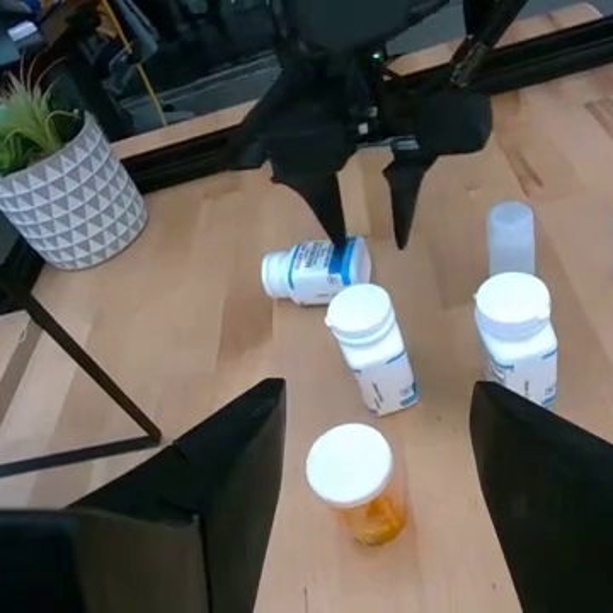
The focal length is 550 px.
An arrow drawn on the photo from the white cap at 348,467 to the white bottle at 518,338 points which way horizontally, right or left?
Right
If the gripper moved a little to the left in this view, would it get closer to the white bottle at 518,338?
No
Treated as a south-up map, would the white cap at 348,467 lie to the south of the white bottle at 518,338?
No
